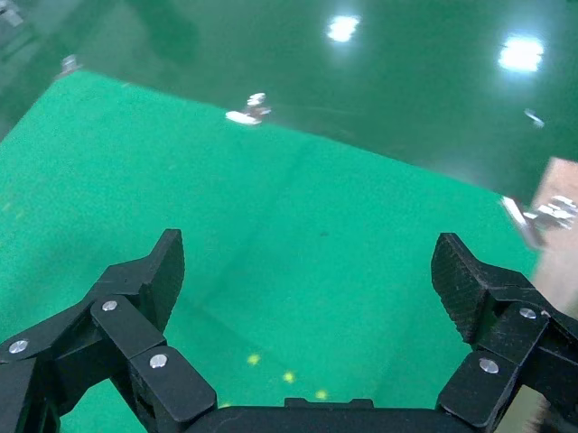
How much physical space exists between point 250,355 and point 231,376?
0.039 m

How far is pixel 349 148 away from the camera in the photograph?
609 millimetres

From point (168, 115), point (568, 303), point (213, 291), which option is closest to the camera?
point (568, 303)

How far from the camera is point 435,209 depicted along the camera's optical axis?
0.520m

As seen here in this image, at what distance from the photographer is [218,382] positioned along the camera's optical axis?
21.63 inches

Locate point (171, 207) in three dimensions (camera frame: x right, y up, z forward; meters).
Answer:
(-0.215, 0.017, 0.714)

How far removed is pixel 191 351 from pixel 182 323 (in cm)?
4.7

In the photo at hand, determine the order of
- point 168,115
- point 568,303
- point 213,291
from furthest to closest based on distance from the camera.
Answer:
point 168,115 > point 213,291 > point 568,303

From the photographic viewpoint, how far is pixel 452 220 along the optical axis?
1.661ft

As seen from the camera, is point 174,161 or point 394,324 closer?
point 394,324

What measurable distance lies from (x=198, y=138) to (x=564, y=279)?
63.1cm

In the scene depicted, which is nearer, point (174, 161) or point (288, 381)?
point (288, 381)

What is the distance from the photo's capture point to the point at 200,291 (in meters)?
0.616

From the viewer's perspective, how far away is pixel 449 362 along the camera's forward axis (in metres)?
0.448

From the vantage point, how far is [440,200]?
52.1cm

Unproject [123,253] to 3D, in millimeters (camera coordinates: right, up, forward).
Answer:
(-306, -68, 722)

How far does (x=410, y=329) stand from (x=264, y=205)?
0.940 ft

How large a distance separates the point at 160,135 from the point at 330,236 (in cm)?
46.6

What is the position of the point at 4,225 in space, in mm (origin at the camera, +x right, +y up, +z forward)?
(-666, -22, 909)

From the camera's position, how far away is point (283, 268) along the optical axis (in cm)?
57.3

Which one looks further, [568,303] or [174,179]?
[174,179]

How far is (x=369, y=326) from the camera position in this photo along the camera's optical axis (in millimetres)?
495

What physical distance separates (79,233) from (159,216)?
0.207 m
